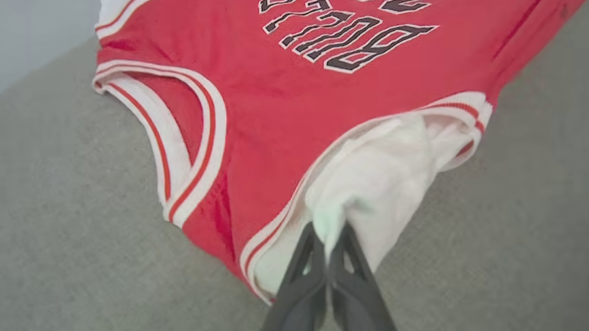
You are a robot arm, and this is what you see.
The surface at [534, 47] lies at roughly 250 millimetres from the camera.
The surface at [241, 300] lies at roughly 191 millimetres from the camera.
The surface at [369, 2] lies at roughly 294 millimetres from the camera.
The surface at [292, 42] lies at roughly 281 millimetres from the camera.
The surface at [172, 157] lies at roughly 246 millimetres from the camera.
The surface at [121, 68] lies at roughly 295 millimetres from the camera.
